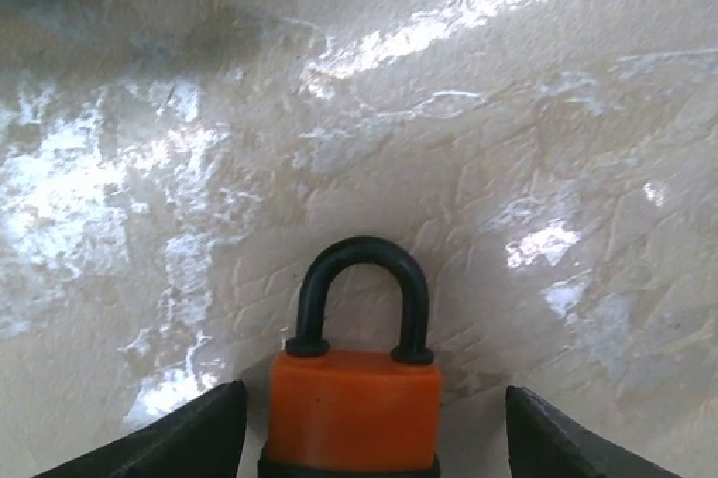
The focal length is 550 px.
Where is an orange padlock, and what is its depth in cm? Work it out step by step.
Pixel: (349, 463)
Opposite edges: (271, 381), (440, 386)
Size in the image = √((440 - 271)² + (386 - 381)²) = 169 px
Actual size ≈ 4.1 cm
Depth = focal length × actual size / size in the image = 550 × 4.1 / 169 = 13.3 cm
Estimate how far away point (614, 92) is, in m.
0.13
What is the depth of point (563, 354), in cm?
15.1
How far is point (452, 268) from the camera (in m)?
0.14
